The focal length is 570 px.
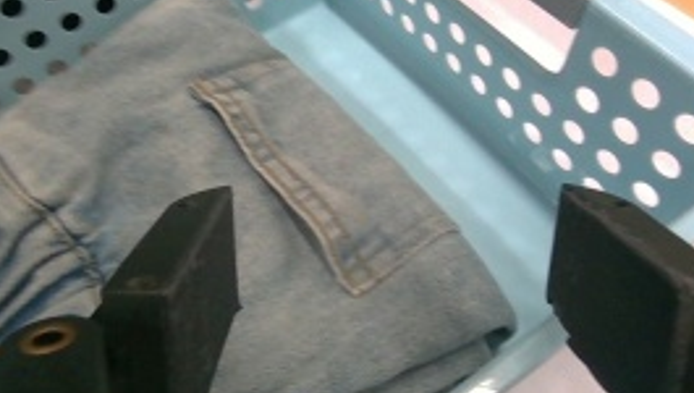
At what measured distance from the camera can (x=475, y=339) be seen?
151 millimetres

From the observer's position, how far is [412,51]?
252 millimetres

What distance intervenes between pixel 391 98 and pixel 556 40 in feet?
0.271

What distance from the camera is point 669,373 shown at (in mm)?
71

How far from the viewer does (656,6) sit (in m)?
0.263

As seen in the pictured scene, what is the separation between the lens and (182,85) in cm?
19.5

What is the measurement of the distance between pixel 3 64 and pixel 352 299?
0.170 metres

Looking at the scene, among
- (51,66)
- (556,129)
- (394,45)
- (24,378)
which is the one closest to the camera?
(24,378)

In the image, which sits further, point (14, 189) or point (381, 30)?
point (381, 30)

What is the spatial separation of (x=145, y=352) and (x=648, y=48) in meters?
0.142

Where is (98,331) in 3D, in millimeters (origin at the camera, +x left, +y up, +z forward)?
(30, -16, 68)

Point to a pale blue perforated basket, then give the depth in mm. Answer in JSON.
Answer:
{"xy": [627, 116], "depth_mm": 165}

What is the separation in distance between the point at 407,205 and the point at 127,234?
86 millimetres

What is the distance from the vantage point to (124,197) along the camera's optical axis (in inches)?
6.97

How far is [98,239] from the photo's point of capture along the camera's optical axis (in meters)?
0.170

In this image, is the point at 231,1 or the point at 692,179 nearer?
the point at 692,179

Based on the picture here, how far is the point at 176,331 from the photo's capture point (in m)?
0.072

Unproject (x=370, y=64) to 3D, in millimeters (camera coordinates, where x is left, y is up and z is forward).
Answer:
(-11, 61, 262)
